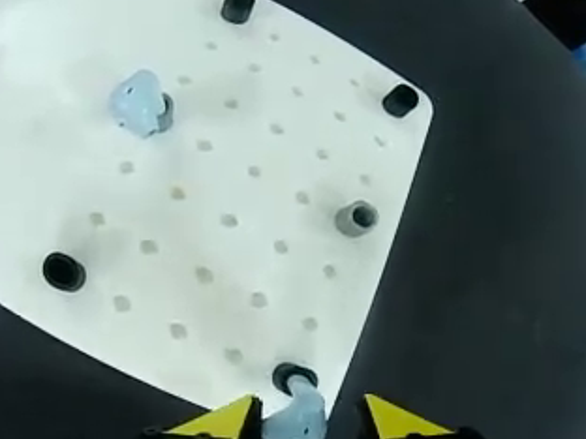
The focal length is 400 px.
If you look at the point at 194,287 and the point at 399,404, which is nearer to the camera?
the point at 194,287

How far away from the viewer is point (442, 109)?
189mm

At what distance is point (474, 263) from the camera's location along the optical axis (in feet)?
0.571

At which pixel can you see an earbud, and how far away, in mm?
(299,419), 95 mm

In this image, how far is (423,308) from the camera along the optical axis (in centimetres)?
15.9

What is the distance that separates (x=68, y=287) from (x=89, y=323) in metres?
0.015

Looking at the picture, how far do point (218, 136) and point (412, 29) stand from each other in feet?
0.435

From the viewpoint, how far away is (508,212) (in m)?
0.191

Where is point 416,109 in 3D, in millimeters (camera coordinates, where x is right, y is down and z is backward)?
(56, -52, -174)

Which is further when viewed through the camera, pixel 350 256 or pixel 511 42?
pixel 511 42

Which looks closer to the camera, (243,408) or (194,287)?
(243,408)

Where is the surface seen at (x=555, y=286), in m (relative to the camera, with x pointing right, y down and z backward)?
(0.153, 0.036, -0.195)

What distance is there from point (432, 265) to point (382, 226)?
0.033 meters

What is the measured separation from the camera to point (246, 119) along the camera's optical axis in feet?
0.471

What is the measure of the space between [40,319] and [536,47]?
1.140 feet

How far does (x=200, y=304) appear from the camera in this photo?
12.3 centimetres

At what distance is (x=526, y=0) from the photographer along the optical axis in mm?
1217

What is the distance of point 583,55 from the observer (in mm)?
1257
